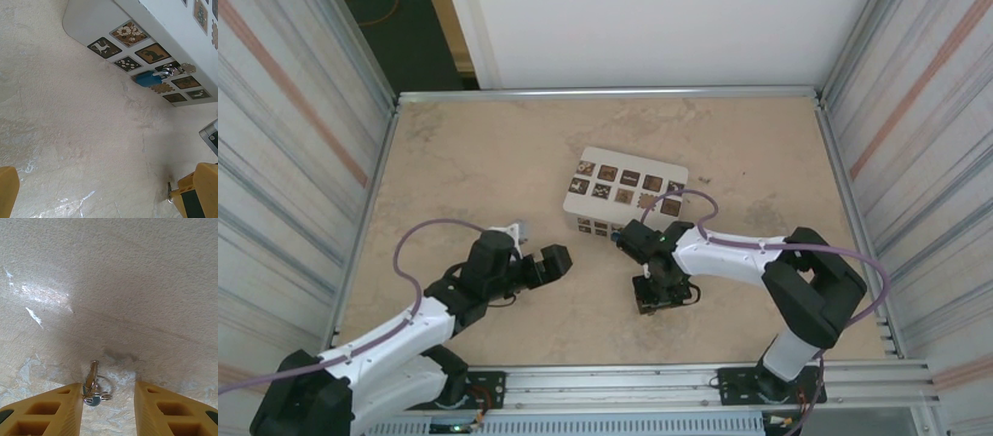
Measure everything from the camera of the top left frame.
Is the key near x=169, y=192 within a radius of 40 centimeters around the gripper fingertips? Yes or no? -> Yes.
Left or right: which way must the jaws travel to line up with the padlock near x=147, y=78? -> Right.
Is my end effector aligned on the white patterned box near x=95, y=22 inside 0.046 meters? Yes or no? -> No.
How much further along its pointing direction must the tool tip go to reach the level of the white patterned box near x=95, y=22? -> Around 10.5 centimeters.
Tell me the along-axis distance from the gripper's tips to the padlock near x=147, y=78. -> Around 14.5 centimeters.
